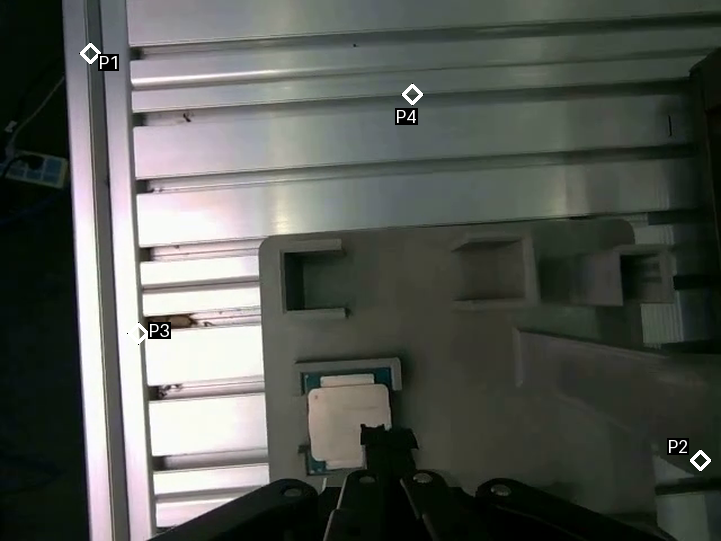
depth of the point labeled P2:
115 millimeters
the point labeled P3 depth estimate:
254 millimeters
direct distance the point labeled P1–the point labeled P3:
166 millimeters
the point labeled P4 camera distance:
264 millimeters
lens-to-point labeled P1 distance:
258 millimeters
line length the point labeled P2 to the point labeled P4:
224 millimeters
